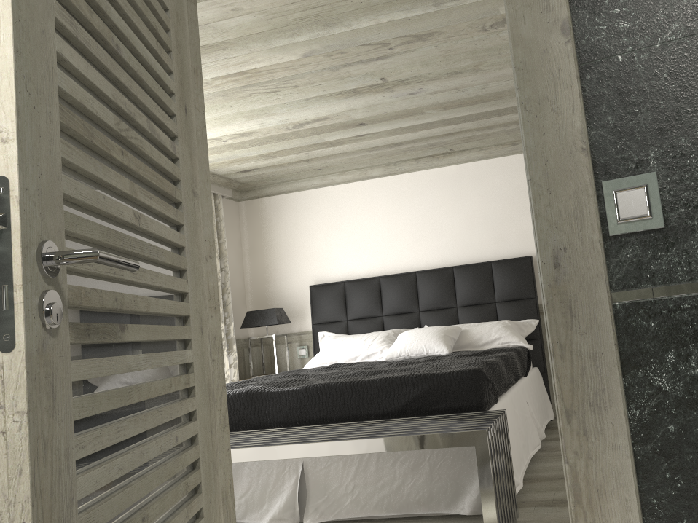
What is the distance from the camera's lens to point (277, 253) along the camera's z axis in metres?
7.29

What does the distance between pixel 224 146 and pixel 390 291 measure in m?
2.17

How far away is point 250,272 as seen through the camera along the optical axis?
7408 millimetres

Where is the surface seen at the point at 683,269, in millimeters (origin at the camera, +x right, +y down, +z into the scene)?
(735, 19, 1316)

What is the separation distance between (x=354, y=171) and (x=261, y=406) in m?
3.51

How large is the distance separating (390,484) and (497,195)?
3651 millimetres

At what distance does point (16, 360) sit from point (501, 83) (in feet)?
13.9

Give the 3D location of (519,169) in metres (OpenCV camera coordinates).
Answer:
(1.74, -0.94, 6.32)

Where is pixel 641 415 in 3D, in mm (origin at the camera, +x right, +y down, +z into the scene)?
(651, 347, 1351)

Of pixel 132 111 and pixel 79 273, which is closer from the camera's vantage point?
pixel 79 273

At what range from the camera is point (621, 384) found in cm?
136

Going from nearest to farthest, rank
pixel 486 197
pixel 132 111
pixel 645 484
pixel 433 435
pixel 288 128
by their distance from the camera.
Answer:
pixel 645 484, pixel 132 111, pixel 433 435, pixel 288 128, pixel 486 197

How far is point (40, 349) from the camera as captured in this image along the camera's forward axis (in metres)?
1.08

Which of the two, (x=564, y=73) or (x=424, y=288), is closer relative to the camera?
(x=564, y=73)

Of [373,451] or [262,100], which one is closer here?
[373,451]

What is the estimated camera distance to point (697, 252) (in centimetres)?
130

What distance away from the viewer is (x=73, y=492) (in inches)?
44.8

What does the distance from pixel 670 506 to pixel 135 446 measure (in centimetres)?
117

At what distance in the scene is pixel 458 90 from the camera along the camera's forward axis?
4745 millimetres

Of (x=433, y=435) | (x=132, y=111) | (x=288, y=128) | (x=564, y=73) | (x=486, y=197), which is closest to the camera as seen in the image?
(x=564, y=73)

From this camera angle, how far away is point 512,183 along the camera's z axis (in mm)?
6338

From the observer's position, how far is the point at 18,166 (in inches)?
42.2

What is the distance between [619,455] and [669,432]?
12 centimetres
